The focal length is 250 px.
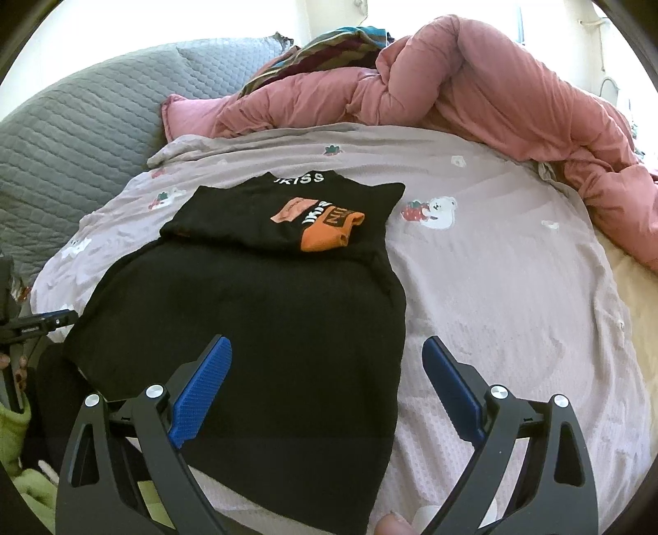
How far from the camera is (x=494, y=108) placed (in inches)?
15.20

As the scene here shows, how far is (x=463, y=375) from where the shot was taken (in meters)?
0.078

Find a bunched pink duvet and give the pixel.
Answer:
[494,82]

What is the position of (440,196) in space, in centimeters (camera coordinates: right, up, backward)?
(18.5, 12.1, -37.0)

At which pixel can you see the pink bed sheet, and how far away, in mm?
[514,288], 218 mm

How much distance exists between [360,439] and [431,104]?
2.268ft

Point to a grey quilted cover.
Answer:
[82, 124]

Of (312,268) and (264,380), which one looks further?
(312,268)

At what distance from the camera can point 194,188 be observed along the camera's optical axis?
20.36 inches

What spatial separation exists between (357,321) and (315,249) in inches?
4.40

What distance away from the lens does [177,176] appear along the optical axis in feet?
1.902

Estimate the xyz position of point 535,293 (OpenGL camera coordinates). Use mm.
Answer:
(230, -25, -207)

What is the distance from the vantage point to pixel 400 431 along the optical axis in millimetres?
140

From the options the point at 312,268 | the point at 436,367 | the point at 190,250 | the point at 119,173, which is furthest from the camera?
the point at 119,173

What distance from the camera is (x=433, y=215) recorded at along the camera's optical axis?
0.338m

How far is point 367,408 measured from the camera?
0.492 feet

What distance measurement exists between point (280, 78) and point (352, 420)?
867 mm

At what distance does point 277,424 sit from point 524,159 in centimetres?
66.2

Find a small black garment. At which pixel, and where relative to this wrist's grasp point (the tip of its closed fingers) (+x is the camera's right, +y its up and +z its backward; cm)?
(263,329), offset (-5.5, -1.4, -7.7)

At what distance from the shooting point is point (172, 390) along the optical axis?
69 millimetres

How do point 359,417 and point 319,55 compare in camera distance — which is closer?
point 359,417
